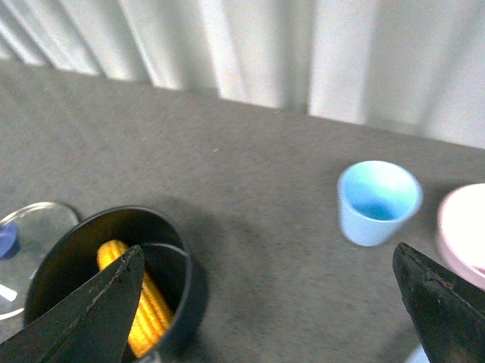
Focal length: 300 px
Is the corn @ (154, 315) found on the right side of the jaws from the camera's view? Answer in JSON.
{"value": false}
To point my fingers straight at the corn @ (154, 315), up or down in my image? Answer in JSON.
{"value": "down"}
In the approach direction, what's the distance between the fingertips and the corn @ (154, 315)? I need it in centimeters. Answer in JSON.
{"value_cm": 12.3}
